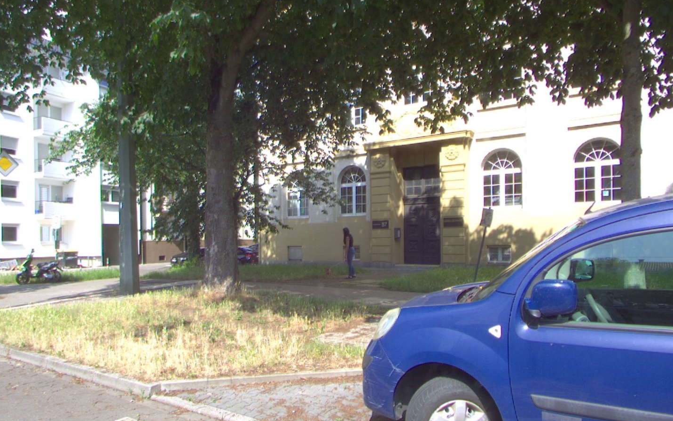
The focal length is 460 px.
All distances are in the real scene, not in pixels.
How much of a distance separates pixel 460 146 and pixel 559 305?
17.4 m

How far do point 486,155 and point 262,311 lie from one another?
13766mm

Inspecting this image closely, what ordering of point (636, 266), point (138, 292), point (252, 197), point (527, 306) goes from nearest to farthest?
1. point (636, 266)
2. point (527, 306)
3. point (138, 292)
4. point (252, 197)

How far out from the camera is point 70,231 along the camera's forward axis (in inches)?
1294

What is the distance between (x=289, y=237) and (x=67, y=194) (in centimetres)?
1991

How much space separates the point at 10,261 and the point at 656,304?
33.7m

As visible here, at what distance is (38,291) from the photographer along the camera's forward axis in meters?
13.5

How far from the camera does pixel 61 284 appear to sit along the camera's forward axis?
51.8 feet

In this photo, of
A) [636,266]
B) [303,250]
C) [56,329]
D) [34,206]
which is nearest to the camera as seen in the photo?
[636,266]

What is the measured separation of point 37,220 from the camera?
3083 centimetres

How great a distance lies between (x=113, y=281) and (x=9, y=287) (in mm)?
3649

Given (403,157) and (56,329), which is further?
(403,157)

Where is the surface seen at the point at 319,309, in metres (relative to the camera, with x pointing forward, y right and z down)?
(8.42, -0.33, 1.76)

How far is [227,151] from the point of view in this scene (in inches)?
389

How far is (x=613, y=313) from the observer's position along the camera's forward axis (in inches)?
105

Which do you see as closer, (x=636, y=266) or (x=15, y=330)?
(x=636, y=266)

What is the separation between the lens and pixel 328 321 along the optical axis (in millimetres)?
7677

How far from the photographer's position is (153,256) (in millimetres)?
36253

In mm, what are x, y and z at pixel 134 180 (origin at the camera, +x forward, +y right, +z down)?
(11702, -5243, -757)

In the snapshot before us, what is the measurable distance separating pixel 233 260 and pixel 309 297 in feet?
6.24

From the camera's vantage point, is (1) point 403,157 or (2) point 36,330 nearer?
(2) point 36,330

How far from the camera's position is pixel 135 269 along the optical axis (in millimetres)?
11530

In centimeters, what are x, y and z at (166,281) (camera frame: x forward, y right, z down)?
(1512, -577, 227)
